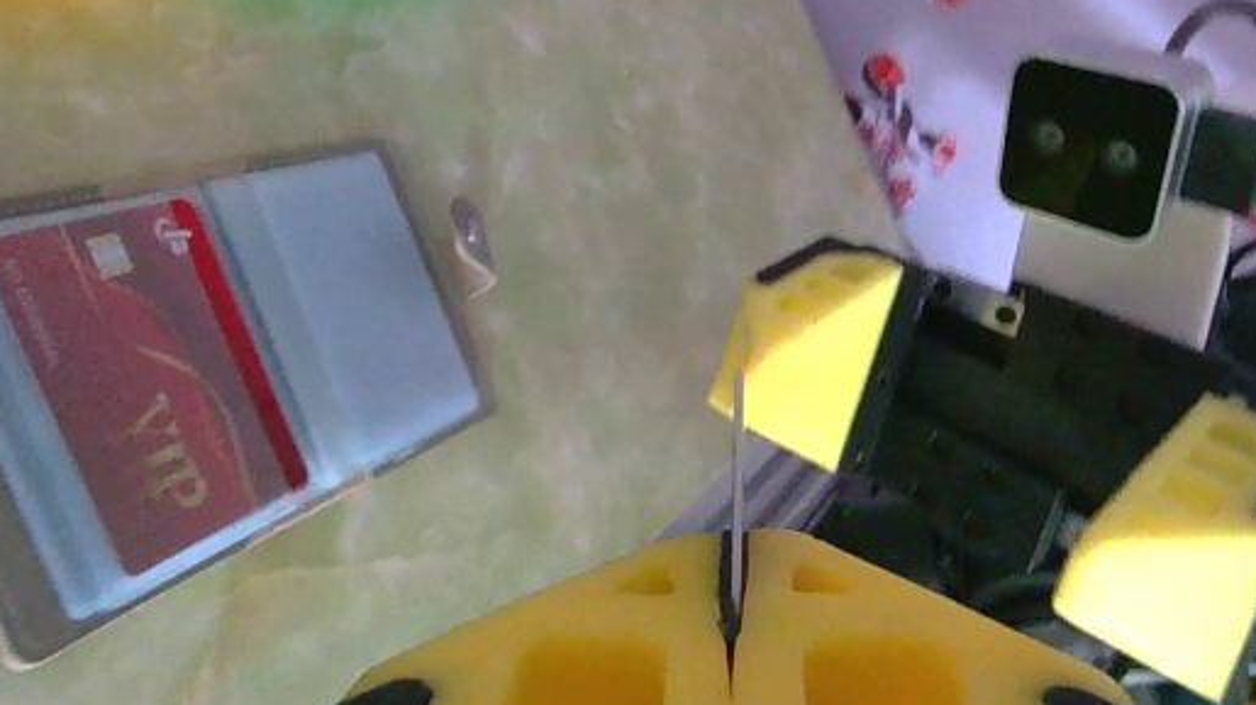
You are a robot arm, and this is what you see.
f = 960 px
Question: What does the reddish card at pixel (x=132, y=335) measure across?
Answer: 5.1 cm

